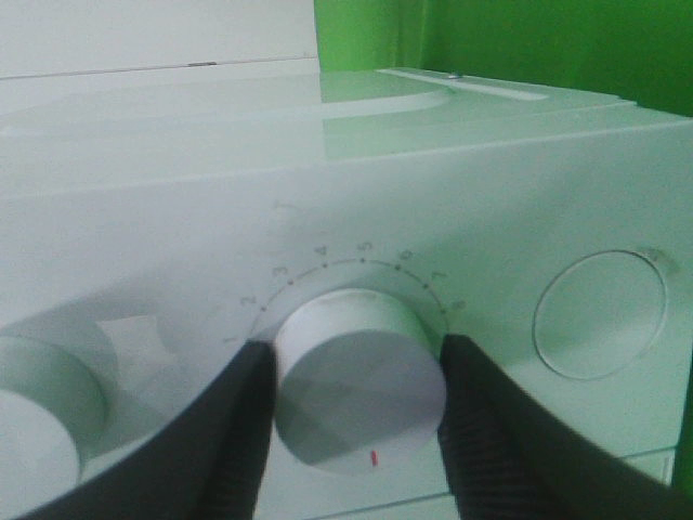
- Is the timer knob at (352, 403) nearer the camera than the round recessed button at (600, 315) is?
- yes
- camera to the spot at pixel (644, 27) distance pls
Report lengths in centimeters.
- 16.2 centimeters
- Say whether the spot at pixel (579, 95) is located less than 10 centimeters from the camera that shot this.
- no
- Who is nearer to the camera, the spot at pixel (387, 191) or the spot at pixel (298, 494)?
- the spot at pixel (387, 191)
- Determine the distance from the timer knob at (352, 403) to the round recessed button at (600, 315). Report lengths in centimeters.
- 6.7 centimeters
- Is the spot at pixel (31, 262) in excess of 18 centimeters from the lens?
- no
